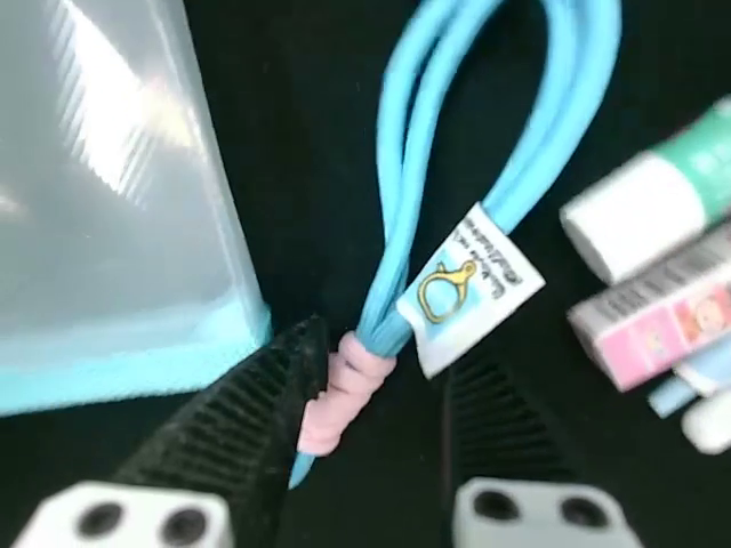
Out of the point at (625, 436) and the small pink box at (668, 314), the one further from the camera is the point at (625, 436).
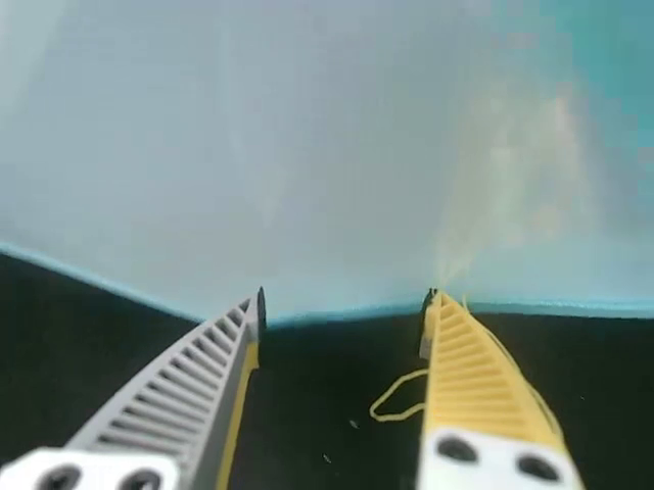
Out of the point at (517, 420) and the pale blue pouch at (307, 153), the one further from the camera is the pale blue pouch at (307, 153).
